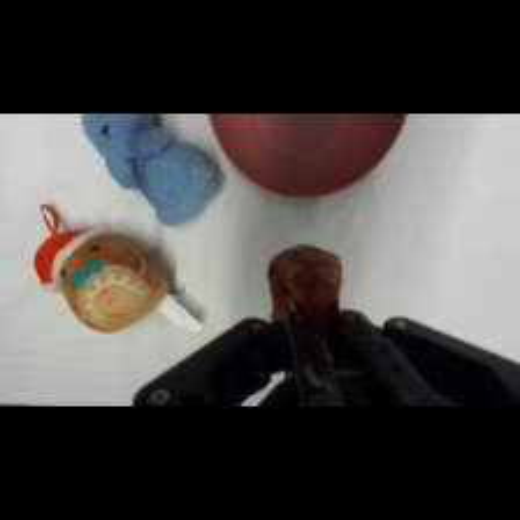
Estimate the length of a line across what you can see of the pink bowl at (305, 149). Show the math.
True span ≈ 14.5 cm
Opposite edges: (226, 155), (384, 155)
Span in the image = 384 - 226 = 158 px
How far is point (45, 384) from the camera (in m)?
0.395
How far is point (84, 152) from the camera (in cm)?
31.0
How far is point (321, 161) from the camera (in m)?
0.305
